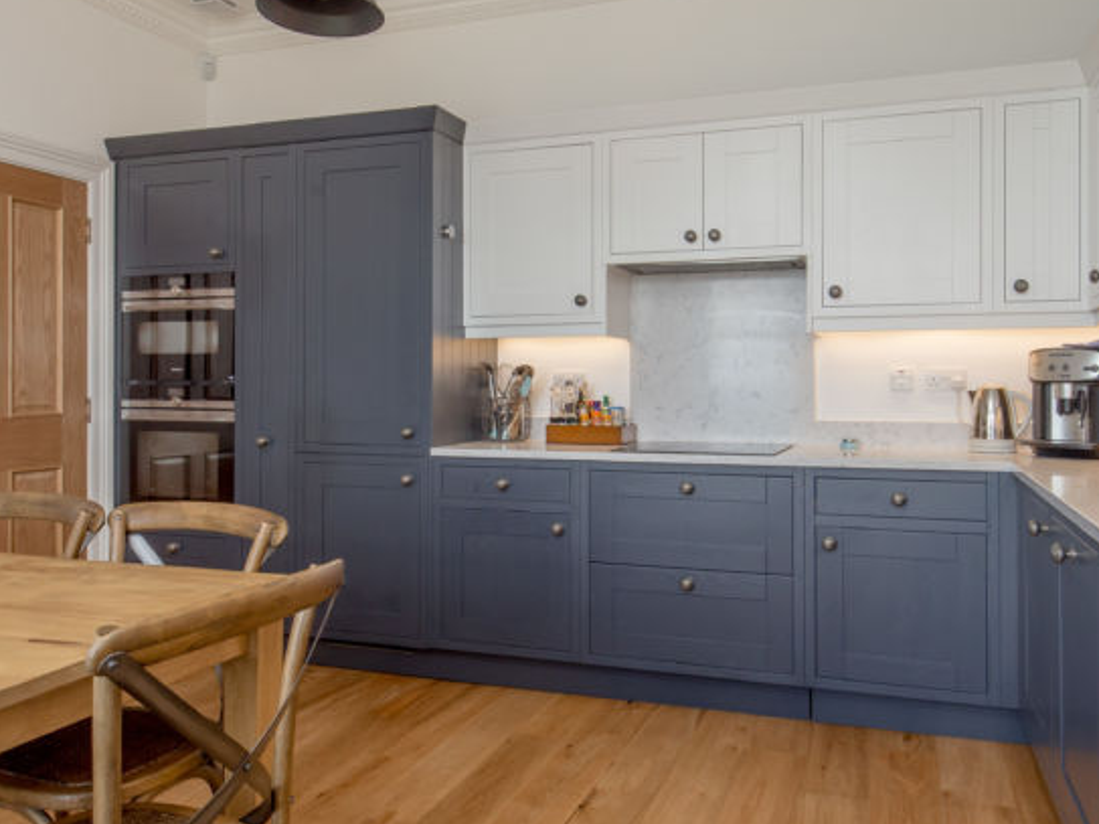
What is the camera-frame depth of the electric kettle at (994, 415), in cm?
346.5
